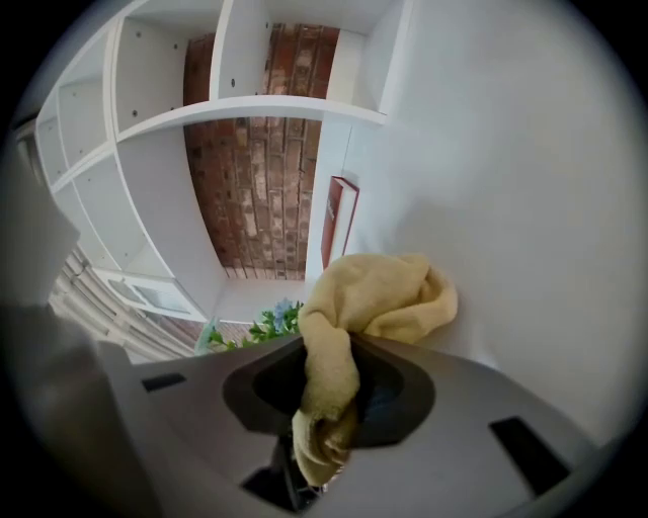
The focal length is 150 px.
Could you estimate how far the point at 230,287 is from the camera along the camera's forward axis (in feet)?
2.264

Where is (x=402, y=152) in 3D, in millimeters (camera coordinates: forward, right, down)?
(153, 87, -127)

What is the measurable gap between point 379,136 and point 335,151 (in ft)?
0.734

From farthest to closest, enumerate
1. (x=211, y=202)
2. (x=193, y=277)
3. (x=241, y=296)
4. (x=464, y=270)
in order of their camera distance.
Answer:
(x=241, y=296) → (x=211, y=202) → (x=193, y=277) → (x=464, y=270)

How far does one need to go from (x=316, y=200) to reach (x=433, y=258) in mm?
446

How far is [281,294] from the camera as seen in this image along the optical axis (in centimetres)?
72.4

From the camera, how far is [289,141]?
1.367 feet

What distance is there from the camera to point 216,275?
0.622 metres

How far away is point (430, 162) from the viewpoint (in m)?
0.113

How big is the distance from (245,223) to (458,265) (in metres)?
0.707

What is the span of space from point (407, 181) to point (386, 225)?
0.061m

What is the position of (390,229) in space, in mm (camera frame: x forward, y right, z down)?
(184, 76, -36)

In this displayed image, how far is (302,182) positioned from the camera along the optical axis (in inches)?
20.50

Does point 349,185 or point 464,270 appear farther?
point 349,185

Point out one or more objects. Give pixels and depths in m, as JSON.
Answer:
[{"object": "yellow cloth", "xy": [377, 296], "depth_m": 0.102}]

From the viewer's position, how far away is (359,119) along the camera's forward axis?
19.2cm

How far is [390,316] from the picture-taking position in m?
0.098

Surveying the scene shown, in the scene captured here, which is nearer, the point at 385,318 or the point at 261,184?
the point at 385,318
